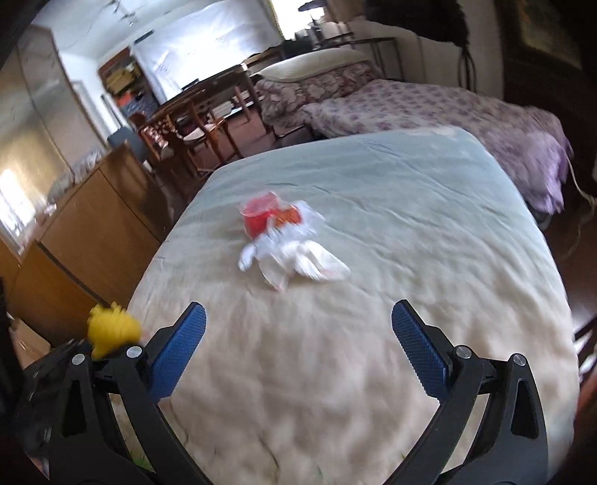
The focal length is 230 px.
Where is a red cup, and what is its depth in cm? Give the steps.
Position in the image: (256, 213)
Opposite edges: (244, 227), (276, 195)
Apparent span = √((276 − 244)² + (227 − 195)²) = 45 px
True span ≈ 4.7 cm
Depth = focal length × true span ÷ apparent span = 230 × 4.7 ÷ 45 = 24.0 cm
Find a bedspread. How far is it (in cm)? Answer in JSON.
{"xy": [299, 386], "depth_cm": 12.7}
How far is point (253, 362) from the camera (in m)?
0.148
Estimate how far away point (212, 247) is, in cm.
25.4
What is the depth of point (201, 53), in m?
2.184
